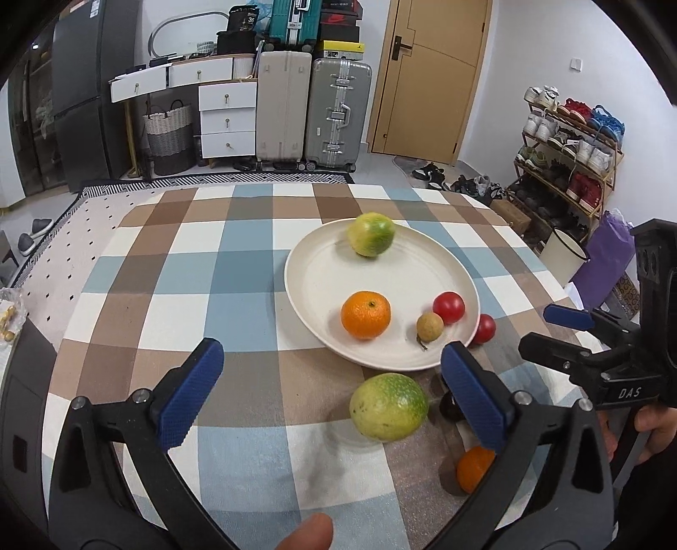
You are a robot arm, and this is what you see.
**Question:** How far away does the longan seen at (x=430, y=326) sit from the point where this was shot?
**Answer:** Somewhere near 23.5 centimeters.

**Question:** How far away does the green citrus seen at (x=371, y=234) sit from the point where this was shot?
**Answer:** Somewhere near 30.1 centimeters.

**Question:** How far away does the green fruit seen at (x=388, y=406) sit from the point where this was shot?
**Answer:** Somewhere near 15.1 centimeters.

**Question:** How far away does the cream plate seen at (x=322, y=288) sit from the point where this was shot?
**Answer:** Somewhere near 28.5 centimeters.

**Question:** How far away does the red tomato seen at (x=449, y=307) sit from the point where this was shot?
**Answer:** Somewhere near 25.2 centimeters.

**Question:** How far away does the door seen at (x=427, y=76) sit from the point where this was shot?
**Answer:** Somewhere near 174.4 centimeters.

